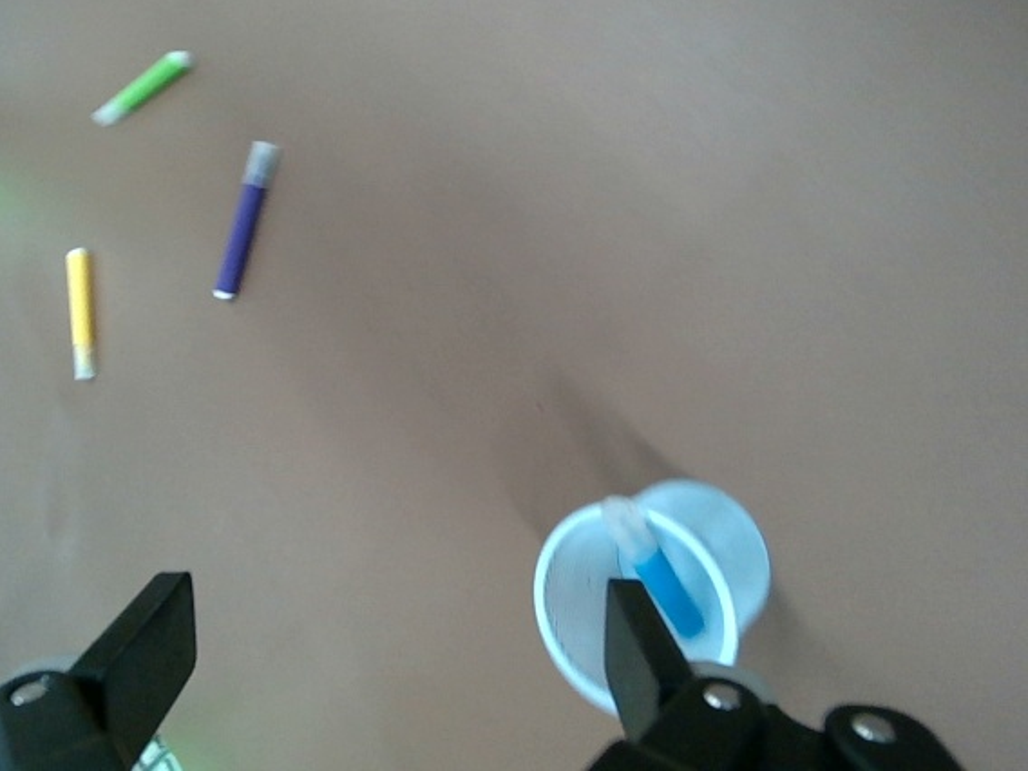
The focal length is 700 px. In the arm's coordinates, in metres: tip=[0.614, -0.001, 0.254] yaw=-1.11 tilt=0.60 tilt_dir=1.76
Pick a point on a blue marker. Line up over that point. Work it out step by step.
Blue marker: pixel (623, 518)
Going straight down, the gripper lands at: (689, 461)
Error right in the image: about -0.001 m
Error up in the image: about -0.011 m
Image right, in the arm's axes = (cos(yaw), sin(yaw)) = (cos(-1.11), sin(-1.11)) = (0.445, -0.896)
Image up, in the arm's axes = (-sin(yaw), cos(yaw)) = (0.896, 0.445)
Move = error right * image right + error up * image up = -0.001 * (0.445, -0.896) + (-0.011) * (0.896, 0.445) = (-0.010, -0.004) m
Goal = tip + move = (0.614, -0.001) + (-0.010, -0.004) = (0.604, -0.005) m
Length of the move = sqrt((-0.010)^2 + (-0.004)^2) = 0.011 m
Already lined up (within 0.02 m)? 0.011 < 0.02, so yes
